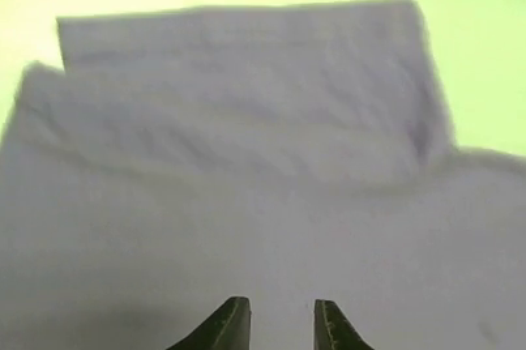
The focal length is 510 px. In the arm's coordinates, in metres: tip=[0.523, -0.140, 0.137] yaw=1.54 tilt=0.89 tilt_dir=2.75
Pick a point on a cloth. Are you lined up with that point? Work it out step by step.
Cloth: pixel (213, 156)
Going straight down, the gripper lands at: (194, 271)
Gap right in the image: about 0.010 m
Gap up in the image: about 0.058 m
Image right, in the arm's axes = (cos(yaw), sin(yaw)) = (cos(1.54), sin(1.54)) = (0.031, 1.000)
Image up, in the arm's axes = (-sin(yaw), cos(yaw)) = (-1.000, 0.031)
Move = gap right * image right + gap up * image up = 0.010 * (0.031, 1.000) + 0.058 * (-1.000, 0.031) = (-0.058, 0.012) m
New position = tip + move = (0.523, -0.140) + (-0.058, 0.012) = (0.465, -0.128) m
Distance to move = sqrt((-0.058)^2 + 0.012^2) = 0.059 m
Lined up (within 0.02 m)? 0.059 >= 0.02, so no
